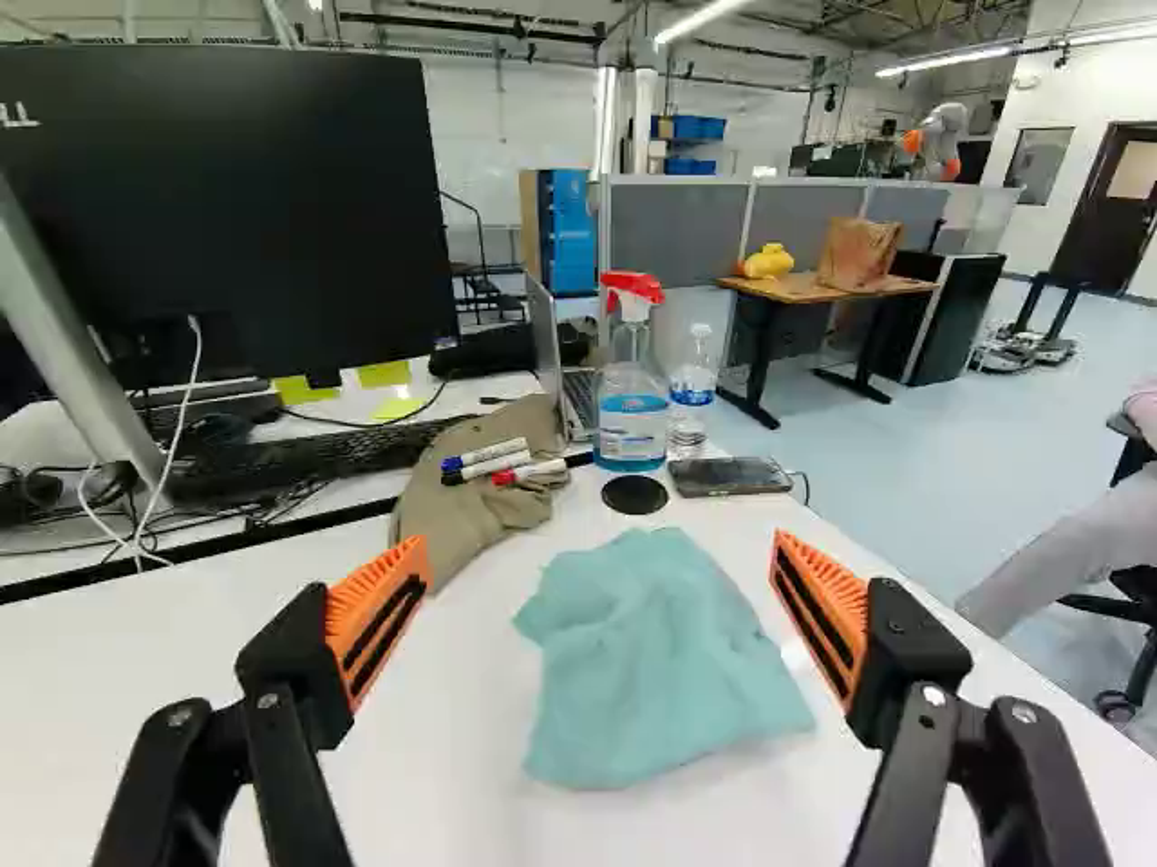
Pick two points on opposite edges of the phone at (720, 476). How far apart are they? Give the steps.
Real span ≈ 16.0 cm
Edges: (673, 479), (785, 473)
Span in pixels = √((785 - 673)² + (479 - 473)²) = 112 px
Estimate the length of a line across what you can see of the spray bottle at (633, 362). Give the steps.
Real span ≈ 26.4 cm
Edges: (630, 471), (636, 274)
Span in pixels = √((636 - 630)² + (471 - 274)²) = 197 px
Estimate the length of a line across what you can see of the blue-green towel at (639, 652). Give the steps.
Real span ≈ 21.0 cm
Edges: (606, 544), (675, 766)
Span in pixels = √((675 - 606)² + (766 - 544)²) = 232 px
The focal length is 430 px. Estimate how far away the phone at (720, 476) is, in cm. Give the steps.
Distance = focal length × real span / span in pixels = 430 × 16.0 / 112 = 61.4 cm
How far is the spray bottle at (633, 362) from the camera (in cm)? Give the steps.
Distance = focal length × real span / span in pixels = 430 × 26.4 / 197 = 57.6 cm
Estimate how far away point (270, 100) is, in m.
0.462
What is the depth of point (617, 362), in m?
0.578
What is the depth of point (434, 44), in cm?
478.1
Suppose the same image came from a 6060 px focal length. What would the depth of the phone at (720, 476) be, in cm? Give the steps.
Distance = focal length × real span / span in pixels = 6060 × 16.0 / 112 = 865.7 cm
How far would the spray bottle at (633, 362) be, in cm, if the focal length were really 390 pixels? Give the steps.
Distance = focal length × real span / span in pixels = 390 × 26.4 / 197 = 52.3 cm
